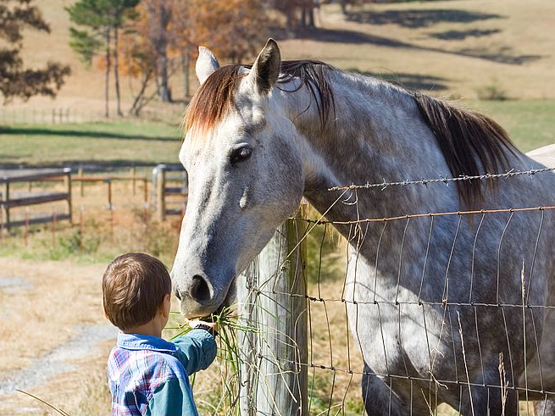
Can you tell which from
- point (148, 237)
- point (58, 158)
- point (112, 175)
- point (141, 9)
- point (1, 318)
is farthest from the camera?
point (141, 9)

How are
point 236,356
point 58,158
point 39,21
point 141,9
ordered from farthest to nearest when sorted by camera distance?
point 141,9, point 39,21, point 58,158, point 236,356

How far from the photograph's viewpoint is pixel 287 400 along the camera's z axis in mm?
3622

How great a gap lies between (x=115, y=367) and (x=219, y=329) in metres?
0.85

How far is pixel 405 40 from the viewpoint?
6357cm

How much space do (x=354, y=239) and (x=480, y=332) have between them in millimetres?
608

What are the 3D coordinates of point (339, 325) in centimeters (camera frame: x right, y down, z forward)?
(64, 123, 842)

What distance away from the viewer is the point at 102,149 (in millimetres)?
32394

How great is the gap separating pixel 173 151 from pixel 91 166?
478 centimetres

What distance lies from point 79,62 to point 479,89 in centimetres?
2684

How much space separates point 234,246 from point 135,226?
11.9m

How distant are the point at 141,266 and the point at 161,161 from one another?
27241 millimetres

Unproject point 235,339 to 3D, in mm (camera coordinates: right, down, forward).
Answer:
(-186, 589, 3618)

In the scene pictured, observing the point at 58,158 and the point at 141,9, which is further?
the point at 141,9

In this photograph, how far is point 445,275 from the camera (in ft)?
10.4

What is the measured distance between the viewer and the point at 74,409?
19.4ft

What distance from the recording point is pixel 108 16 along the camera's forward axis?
42642 millimetres

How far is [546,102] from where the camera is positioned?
40052mm

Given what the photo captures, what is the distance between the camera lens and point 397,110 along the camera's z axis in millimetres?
3385

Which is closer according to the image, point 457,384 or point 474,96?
point 457,384

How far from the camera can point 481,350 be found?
3.16 metres

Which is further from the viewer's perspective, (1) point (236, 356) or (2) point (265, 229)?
(1) point (236, 356)

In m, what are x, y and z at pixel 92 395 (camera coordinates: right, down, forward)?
(-1.37, 1.39, 5.97)
